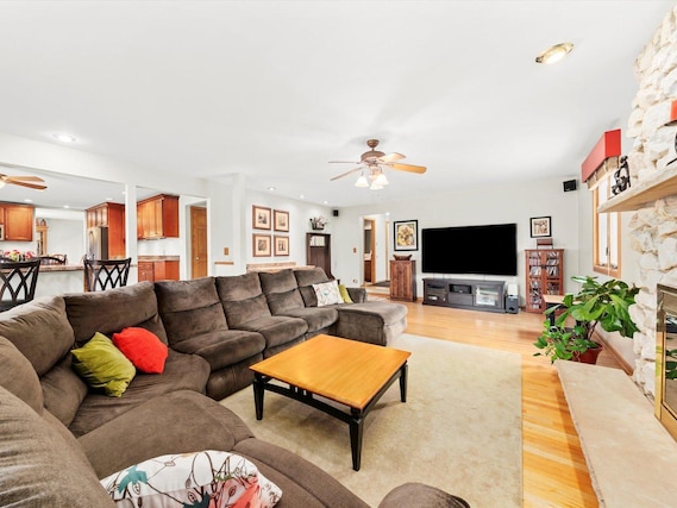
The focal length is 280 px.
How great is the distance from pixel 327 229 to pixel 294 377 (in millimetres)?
6063

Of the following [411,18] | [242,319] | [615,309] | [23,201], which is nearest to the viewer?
[411,18]

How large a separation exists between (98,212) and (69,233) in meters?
2.73

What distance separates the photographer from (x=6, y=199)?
554 centimetres

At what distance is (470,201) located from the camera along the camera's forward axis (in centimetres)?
606

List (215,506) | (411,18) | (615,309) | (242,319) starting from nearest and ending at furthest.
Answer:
(215,506) < (411,18) < (615,309) < (242,319)

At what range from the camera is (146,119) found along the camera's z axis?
8.59ft

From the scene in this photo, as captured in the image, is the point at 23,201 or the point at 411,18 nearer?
the point at 411,18

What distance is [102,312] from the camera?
6.06 ft

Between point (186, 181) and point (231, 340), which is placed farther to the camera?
point (186, 181)

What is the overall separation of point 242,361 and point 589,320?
2.70 metres

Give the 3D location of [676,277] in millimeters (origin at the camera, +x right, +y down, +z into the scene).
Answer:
(1748, 123, 1548)

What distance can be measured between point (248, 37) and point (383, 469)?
8.51ft

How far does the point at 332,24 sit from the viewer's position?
1.58 meters

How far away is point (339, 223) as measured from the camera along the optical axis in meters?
7.90

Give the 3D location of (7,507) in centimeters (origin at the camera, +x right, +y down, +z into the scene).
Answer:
(-38, 29, 31)

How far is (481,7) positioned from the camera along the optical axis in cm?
151

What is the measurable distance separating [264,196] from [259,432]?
15.6 feet

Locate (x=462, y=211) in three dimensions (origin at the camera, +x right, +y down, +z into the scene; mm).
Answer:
(2603, -910, 6148)

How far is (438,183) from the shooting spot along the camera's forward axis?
5.34m

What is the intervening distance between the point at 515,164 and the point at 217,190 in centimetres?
481

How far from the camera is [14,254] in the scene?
280 cm

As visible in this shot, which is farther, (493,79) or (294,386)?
(493,79)
